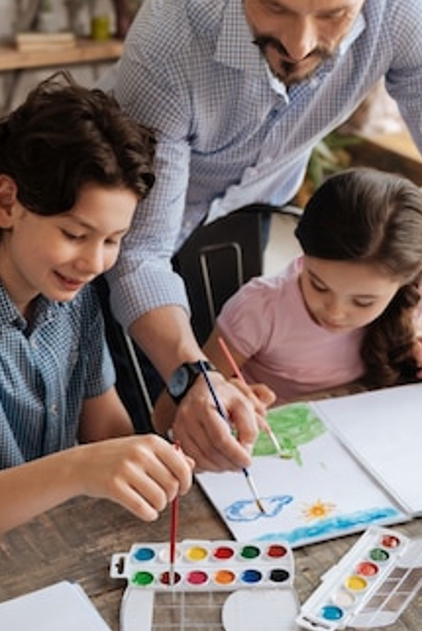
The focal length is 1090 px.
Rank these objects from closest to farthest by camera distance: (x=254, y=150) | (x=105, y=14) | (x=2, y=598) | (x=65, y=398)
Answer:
1. (x=2, y=598)
2. (x=65, y=398)
3. (x=254, y=150)
4. (x=105, y=14)

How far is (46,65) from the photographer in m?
4.27

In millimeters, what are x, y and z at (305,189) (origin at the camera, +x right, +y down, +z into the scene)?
(342, -455, 3940)

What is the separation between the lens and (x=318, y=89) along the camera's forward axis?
171cm

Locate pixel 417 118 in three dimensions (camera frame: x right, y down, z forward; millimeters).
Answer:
(331, -315, 1735)

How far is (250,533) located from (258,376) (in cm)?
54

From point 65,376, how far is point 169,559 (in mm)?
368

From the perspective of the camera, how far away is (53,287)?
132 cm

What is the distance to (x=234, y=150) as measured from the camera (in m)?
1.75

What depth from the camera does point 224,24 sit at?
157cm

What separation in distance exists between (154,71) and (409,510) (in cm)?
72

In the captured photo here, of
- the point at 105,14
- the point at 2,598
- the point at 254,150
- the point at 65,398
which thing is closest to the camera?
the point at 2,598

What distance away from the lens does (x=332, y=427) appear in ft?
4.74

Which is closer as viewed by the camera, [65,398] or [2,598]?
[2,598]

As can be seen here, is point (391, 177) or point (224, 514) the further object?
point (391, 177)

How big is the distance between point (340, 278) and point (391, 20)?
409mm

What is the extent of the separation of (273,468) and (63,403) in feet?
1.01

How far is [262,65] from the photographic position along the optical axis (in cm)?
158

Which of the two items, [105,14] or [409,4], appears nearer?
[409,4]

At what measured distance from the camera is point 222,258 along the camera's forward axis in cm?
202

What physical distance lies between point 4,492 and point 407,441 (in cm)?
53

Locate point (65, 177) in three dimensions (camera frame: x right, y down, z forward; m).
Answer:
(-0.17, -0.16, 1.27)

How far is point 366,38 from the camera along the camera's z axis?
1.66m
